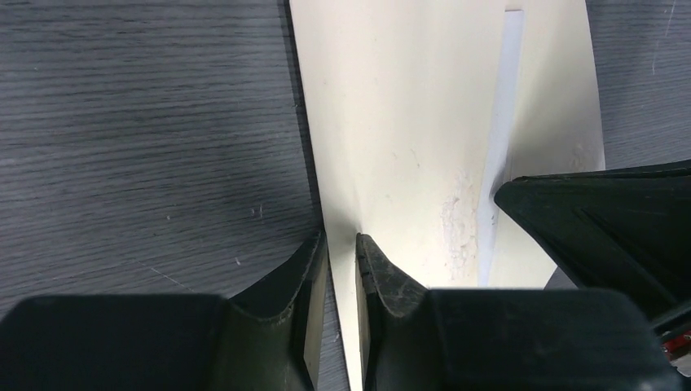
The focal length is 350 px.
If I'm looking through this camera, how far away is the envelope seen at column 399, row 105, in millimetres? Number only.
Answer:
141
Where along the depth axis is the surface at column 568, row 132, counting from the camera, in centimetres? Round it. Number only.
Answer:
19
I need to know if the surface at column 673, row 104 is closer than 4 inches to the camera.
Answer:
No
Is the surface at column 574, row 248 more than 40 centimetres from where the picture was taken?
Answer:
No
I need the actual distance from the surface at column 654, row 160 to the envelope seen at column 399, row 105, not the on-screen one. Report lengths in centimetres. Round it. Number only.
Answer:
23
